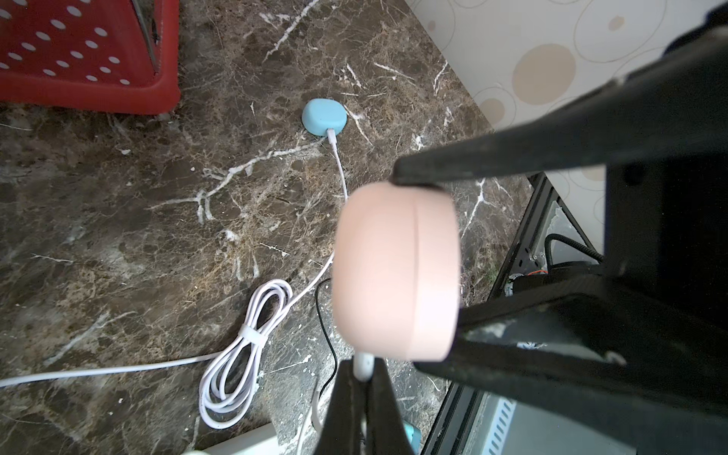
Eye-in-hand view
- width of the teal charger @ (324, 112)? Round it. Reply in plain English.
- Around 0.06 metres across.
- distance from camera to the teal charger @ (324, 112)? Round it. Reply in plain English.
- 0.33 metres from the camera.
